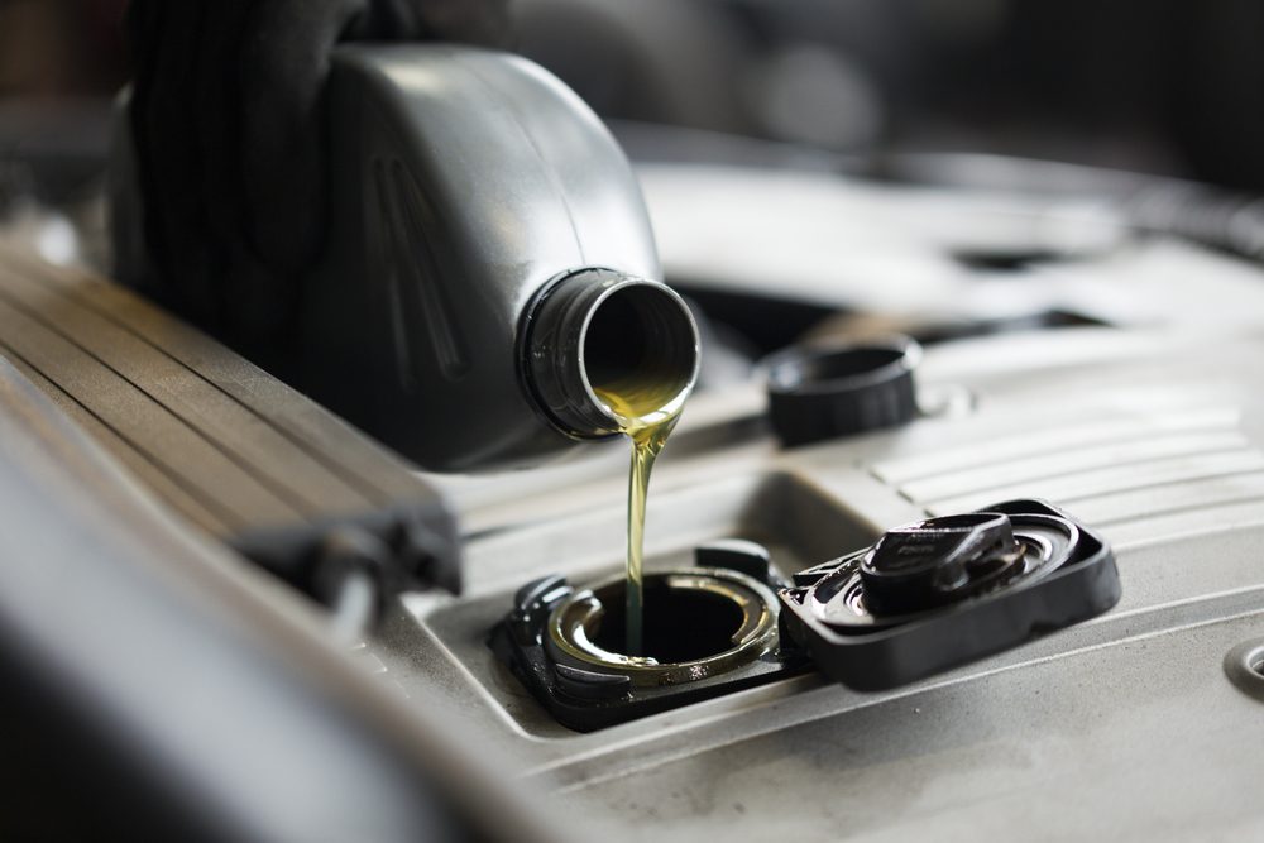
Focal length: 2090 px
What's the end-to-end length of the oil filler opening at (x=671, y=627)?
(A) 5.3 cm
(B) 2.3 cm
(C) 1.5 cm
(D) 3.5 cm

A

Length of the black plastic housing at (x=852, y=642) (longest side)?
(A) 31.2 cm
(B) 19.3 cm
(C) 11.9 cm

C

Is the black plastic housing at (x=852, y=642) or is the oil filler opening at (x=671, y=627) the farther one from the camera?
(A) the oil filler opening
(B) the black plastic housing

A

